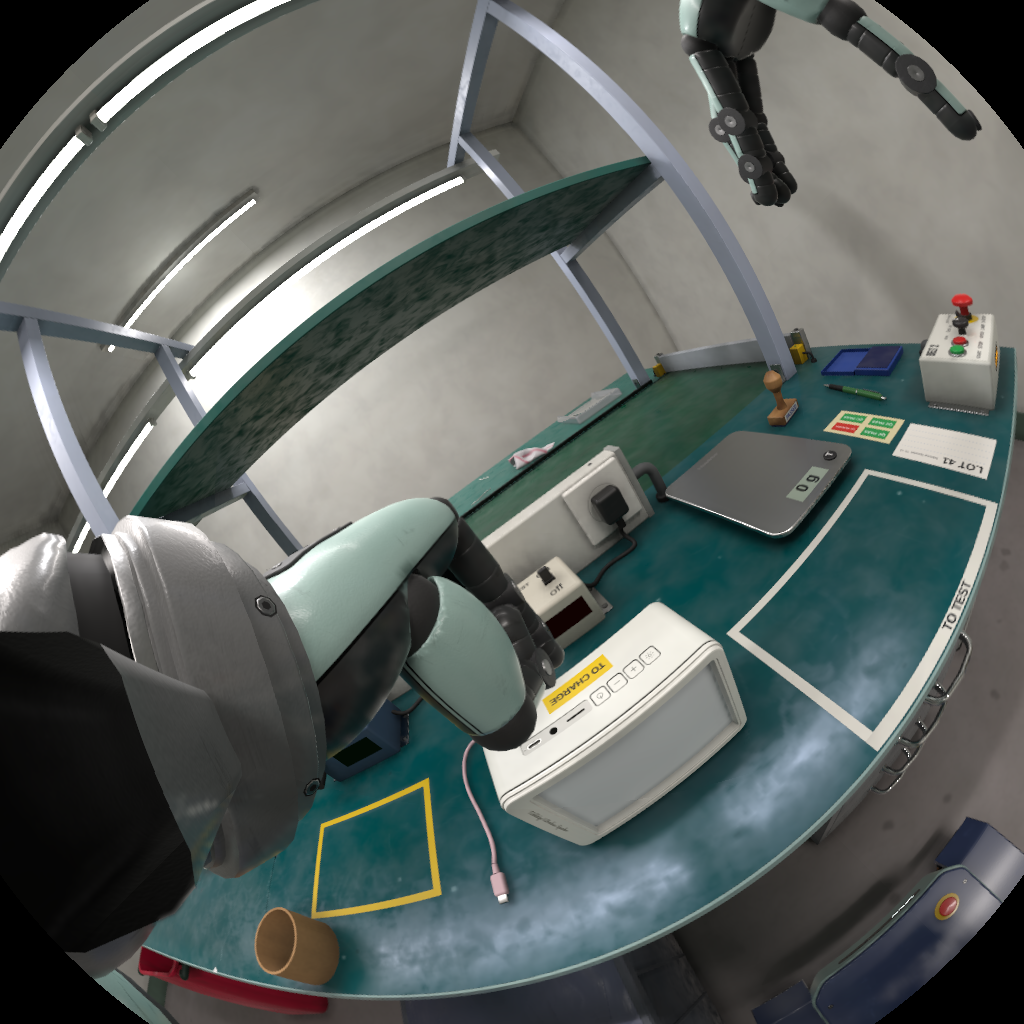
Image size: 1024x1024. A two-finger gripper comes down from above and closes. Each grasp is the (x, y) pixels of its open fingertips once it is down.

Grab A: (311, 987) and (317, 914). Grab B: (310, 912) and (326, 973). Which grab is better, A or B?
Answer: A

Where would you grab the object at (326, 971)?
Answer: [[312, 988], [318, 914]]

